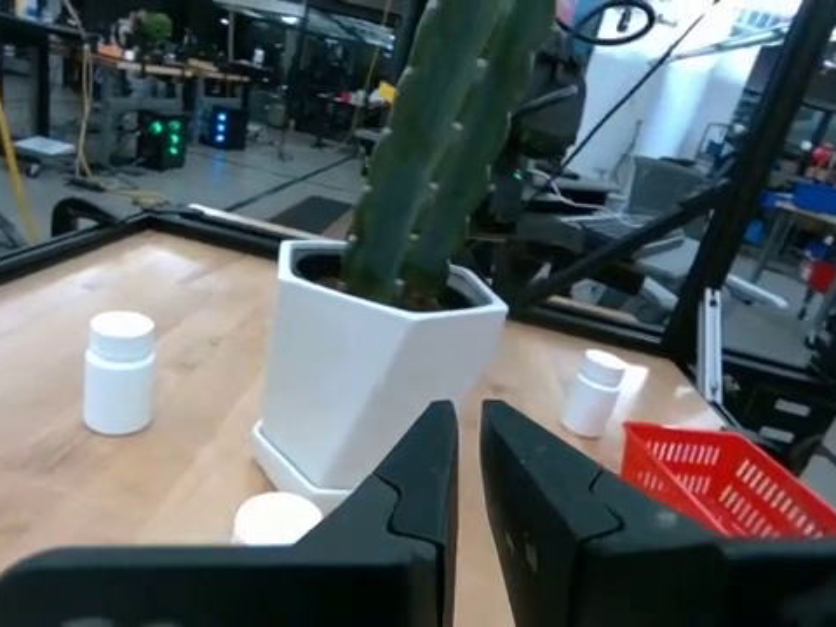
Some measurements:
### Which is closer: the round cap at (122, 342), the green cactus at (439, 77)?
The green cactus

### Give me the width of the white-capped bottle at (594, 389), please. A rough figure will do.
40mm

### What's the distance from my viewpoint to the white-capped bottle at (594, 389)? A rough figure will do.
489mm

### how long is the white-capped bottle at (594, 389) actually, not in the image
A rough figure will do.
76mm

